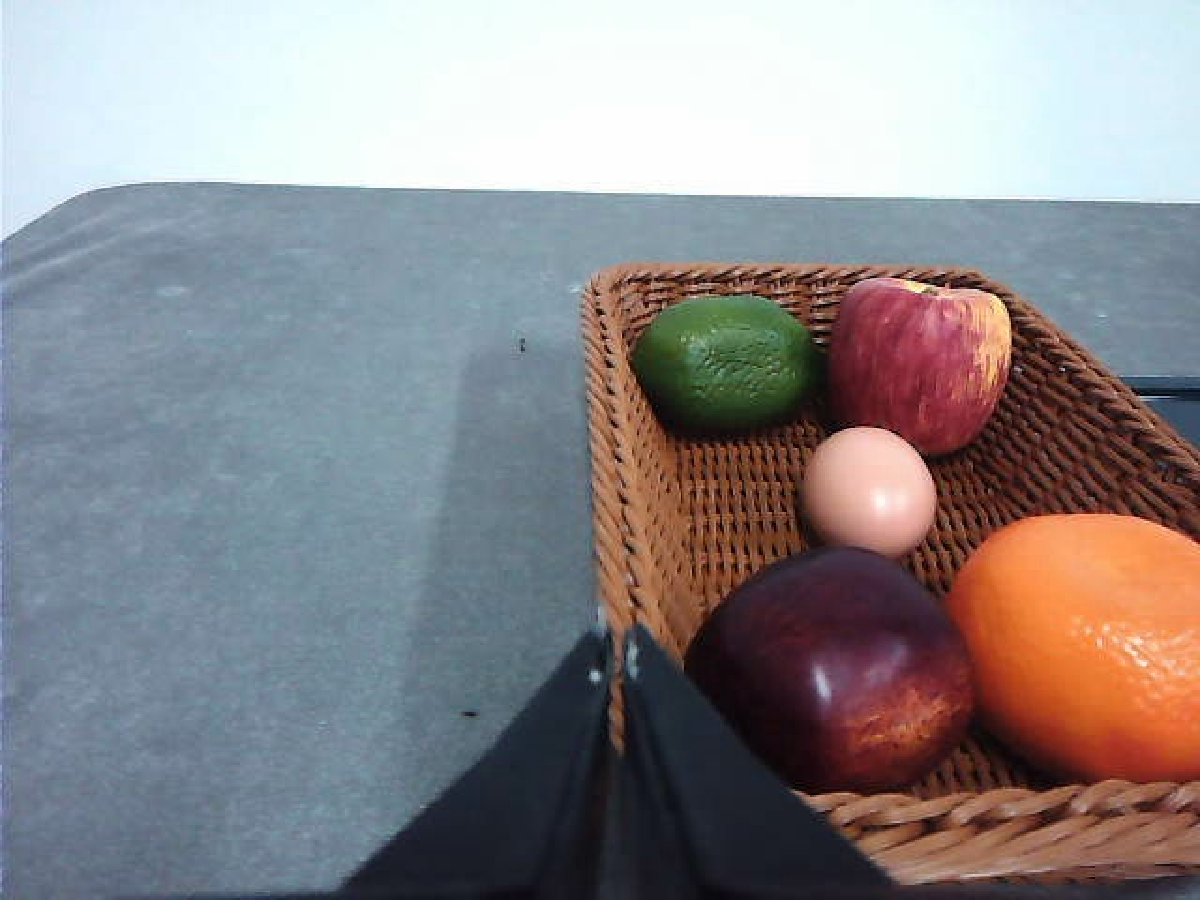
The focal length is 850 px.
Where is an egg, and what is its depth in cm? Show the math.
Pixel: (869, 495)
Endpoints: (805, 476), (936, 502)
Apparent size = √((936 - 805)² + (502 - 476)²) = 134 px
Real size ≈ 4.4 cm
Distance from the camera = focal length · real size / apparent size = 850 · 4.4 / 134 = 27.9 cm
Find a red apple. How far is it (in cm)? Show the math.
Pixel: (919, 351)
Endpoints: (830, 354), (1006, 379)
Apparent size = √((1006 - 830)² + (379 - 354)²) = 178 px
Real size ≈ 6.8 cm
Distance from the camera = focal length · real size / apparent size = 850 · 6.8 / 178 = 32.5 cm
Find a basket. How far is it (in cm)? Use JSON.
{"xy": [694, 514], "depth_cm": 32.6}
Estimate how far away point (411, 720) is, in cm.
25.3
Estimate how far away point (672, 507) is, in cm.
30.9
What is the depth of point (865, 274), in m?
0.405
